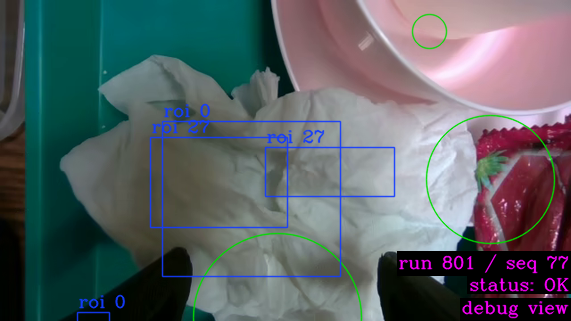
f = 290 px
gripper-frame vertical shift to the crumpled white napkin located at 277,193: 19 millimeters up.
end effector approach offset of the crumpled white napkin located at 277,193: 13 millimeters.
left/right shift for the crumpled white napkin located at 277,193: 2 millimeters left.
